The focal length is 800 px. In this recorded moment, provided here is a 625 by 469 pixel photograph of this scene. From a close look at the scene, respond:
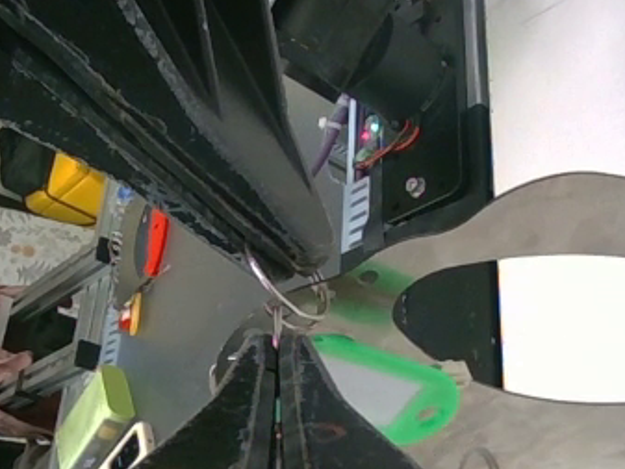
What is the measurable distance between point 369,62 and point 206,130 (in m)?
0.391

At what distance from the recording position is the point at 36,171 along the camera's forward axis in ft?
8.439

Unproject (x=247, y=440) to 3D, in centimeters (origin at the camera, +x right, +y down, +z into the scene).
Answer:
(-0.8, 2.4, 9.3)

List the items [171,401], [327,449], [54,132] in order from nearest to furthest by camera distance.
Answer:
[327,449] → [54,132] → [171,401]

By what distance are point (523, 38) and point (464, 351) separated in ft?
0.678

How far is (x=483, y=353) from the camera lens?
0.448m

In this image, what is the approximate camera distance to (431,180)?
0.526m

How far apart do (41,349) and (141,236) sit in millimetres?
245

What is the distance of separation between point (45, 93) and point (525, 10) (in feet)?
1.467

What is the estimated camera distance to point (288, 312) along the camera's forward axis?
0.171m

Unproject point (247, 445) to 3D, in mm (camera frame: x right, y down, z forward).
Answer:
(-8, 24, 91)

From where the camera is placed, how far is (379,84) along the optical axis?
1.750ft

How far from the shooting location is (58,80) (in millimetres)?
136

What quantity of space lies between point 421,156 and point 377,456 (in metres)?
0.465

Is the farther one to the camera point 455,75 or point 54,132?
point 455,75

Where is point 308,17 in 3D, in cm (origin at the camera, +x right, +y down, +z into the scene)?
(-0.3, -13.4, 49.8)

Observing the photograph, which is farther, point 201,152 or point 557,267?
point 557,267

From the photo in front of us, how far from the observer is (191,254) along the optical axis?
75.8 cm

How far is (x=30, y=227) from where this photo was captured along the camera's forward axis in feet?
8.383

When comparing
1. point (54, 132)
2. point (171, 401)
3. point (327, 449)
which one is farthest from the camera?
point (171, 401)

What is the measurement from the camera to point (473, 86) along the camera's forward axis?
53.5 centimetres

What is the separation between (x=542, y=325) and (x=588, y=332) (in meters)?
0.028
